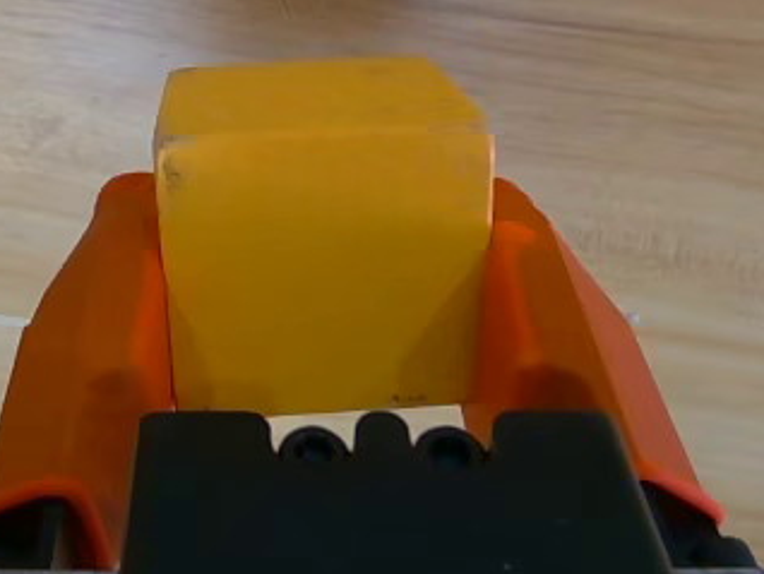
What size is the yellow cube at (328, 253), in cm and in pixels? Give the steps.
Real size ≈ 4.8 cm
Opposite edges: (318, 63), (337, 408)
Apparent size = √((337 − 318)² + (408 − 63)²) = 346 px
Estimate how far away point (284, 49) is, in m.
0.21
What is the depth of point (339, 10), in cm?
20.8
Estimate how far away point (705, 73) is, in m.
0.21
